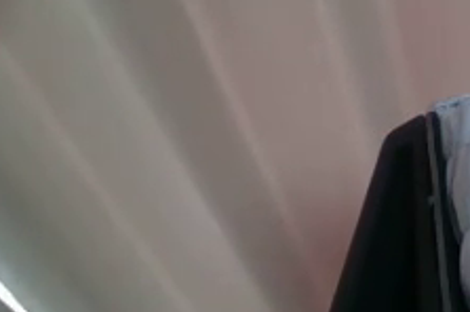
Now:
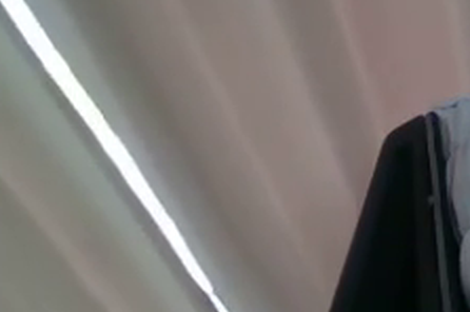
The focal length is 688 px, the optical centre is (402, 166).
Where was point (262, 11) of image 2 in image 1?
[131, 97]
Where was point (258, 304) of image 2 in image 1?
out of view
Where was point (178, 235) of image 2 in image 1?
out of view
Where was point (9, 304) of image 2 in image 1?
out of view
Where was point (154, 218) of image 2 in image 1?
out of view
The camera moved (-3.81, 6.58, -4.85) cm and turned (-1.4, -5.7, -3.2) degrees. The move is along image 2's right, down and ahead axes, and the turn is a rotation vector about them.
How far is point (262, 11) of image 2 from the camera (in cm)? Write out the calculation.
In image 1: (131, 97)
Lens distortion: small
Corrected for the turn = (131, 97) rotated by (1.4, 5.7, 3.2) degrees = (211, 70)
Shift in y = 70 - 11 = 59 px
Pixels from centre = 70 - 166 = -96 px
Depth = (focal length * move down - pixels from centre * move ahead) / shift = (688 * 6.58 - (-96) * (-4.85)) / 59 = (4527.04 - 465.6) / 59 = 4061.44 / 59 = 68.8 cm
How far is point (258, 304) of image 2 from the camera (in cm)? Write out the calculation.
In image 1: out of view, so can't triangulate
Depth ~ 94.1 cm
